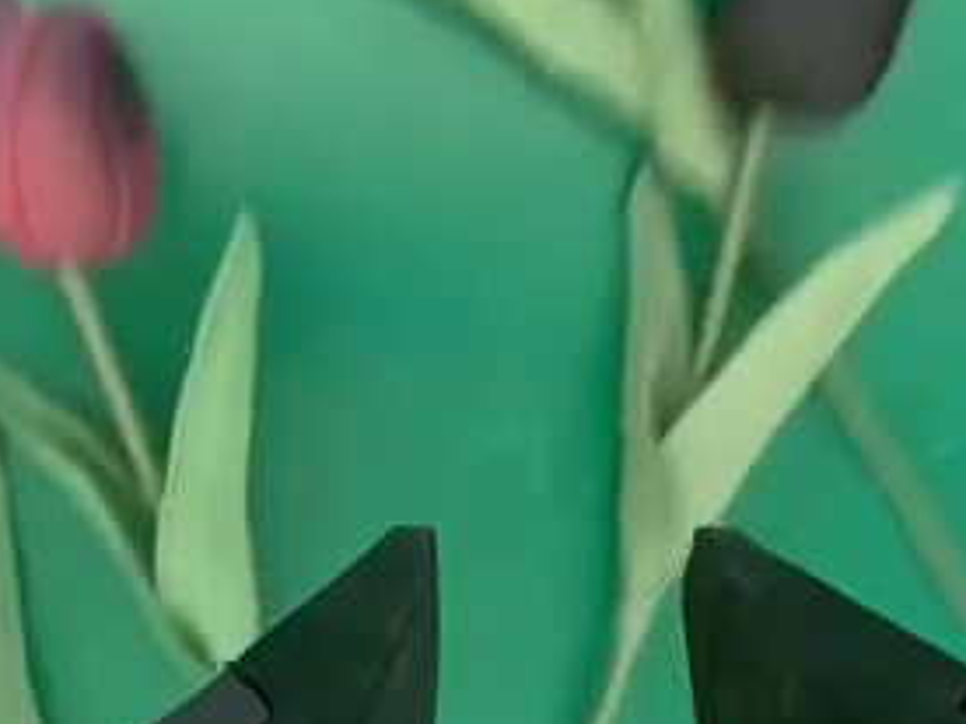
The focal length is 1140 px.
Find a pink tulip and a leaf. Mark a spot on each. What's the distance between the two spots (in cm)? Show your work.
Pink tulip: at (57, 152), depth: about 16.3 cm
Leaf: at (208, 571), depth: about 21.4 cm
Offset in the image plane: about 7.0 cm
Depth offset = 21.4 - 16.3 = 5.1 cm
Total distance = sqrt(offset in the image plane^2 + depth offset^2) = sqrt(7.0^2 + 5.1^2) = 8.7 cm
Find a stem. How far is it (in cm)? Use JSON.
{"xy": [127, 438], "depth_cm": 21.6}
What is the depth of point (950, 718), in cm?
6.8
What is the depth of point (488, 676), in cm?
24.6
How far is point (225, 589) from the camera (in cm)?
21.7
